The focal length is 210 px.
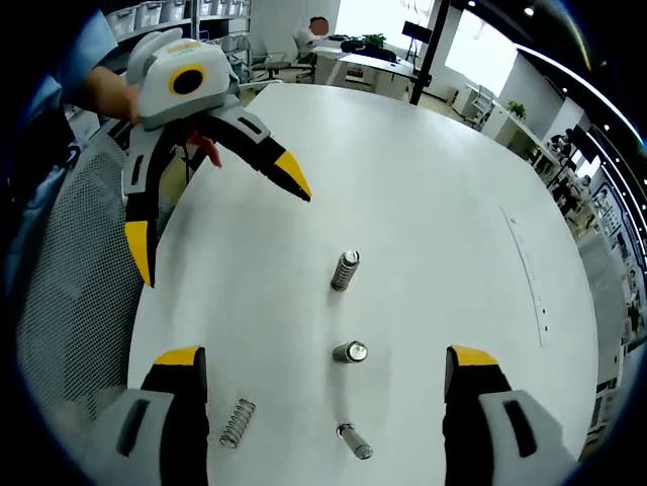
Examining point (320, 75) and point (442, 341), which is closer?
point (442, 341)

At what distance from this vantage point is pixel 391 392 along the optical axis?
0.528 ft

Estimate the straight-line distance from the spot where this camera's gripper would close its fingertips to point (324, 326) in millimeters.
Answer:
63

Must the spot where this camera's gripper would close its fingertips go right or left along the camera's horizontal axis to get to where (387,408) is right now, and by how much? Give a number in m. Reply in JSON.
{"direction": "right", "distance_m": 0.052}

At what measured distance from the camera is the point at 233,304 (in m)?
0.18

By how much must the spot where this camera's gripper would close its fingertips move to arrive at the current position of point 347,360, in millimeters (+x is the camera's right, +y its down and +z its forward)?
(11, 23, 24)

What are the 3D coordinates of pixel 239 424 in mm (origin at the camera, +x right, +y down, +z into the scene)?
(-73, 143, 121)

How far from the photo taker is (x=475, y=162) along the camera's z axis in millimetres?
414

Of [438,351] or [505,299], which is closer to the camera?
[438,351]

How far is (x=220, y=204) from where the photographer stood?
9.55 inches

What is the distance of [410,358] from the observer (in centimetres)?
17.9

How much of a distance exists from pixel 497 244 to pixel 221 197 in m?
0.43

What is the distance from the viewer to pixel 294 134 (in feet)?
1.12

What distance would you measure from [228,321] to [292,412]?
0.10m

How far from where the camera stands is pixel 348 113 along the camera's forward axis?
41.8 centimetres

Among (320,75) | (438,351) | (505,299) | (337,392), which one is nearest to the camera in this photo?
(337,392)

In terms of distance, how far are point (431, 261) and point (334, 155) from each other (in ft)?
0.72

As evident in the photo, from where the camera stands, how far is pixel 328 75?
177.6 cm

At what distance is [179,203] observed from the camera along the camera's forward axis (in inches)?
9.29

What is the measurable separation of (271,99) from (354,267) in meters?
0.50

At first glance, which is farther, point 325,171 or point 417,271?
point 325,171

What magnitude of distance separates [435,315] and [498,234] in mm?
230

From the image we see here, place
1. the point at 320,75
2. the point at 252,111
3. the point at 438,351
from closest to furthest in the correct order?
the point at 438,351, the point at 252,111, the point at 320,75

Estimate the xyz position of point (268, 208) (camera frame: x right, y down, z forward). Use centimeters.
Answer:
(-7.1, -5.2, 24.8)

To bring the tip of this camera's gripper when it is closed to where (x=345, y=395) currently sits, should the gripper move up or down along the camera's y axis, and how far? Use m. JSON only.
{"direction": "down", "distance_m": 0.065}

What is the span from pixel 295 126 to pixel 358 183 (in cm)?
19.1

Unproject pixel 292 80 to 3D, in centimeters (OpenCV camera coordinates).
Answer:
(-50.9, -250.6, 237.5)
